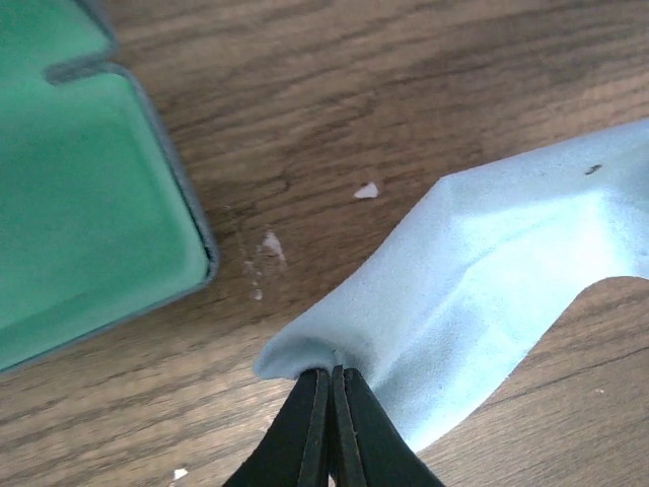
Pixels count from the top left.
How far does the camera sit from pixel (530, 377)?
15.5 centimetres.
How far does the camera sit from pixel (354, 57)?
13.2 centimetres.
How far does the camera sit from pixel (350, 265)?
13.9 centimetres.
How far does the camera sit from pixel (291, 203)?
13.4 centimetres.
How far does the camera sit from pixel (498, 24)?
13.9 centimetres.
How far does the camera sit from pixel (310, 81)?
13.1 centimetres.
